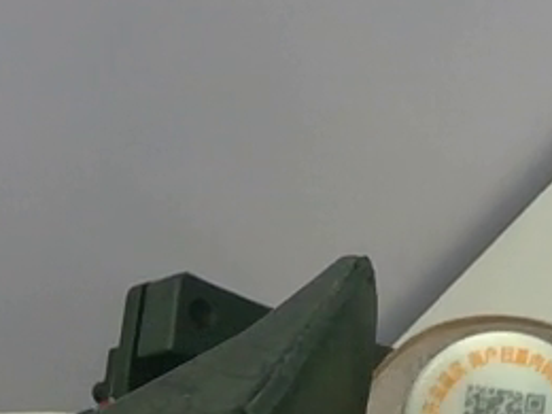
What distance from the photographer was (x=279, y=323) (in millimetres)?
114

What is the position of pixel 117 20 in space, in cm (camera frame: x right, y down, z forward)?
(-8.7, -10.9, 56.7)

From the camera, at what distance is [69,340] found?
0.643m

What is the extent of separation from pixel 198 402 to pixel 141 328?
162 mm

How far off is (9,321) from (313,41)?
0.255 m

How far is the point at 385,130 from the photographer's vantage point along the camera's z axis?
0.695m

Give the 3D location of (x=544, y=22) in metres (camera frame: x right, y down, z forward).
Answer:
(0.219, -0.153, 0.731)

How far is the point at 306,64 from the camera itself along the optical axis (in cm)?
63.9

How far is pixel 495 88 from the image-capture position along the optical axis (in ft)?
2.405

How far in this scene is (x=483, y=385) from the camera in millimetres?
133

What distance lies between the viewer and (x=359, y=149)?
0.692 metres

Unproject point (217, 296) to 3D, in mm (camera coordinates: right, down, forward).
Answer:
(-14, 23, 258)

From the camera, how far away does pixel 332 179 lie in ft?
2.264

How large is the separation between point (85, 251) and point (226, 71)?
14.1 centimetres

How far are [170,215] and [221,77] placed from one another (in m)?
0.097

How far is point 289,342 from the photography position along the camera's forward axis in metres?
0.107
